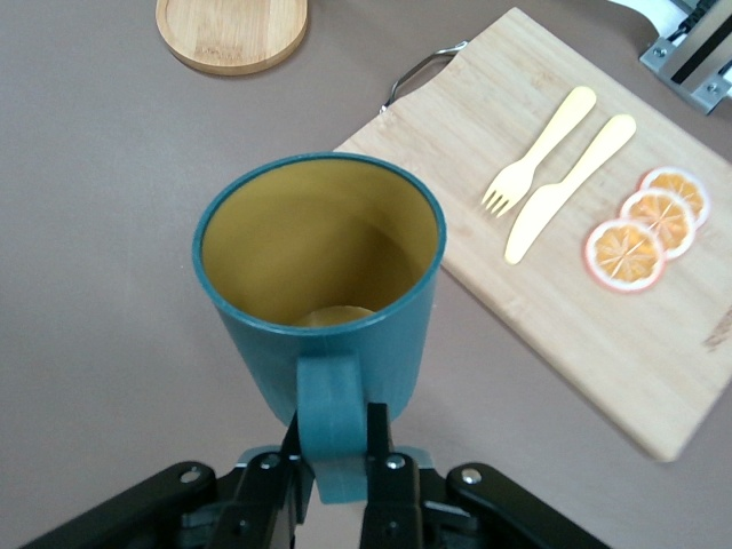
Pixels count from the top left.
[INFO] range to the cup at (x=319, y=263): 20 cm.
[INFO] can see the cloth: Nope.
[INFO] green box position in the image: Not in this picture.
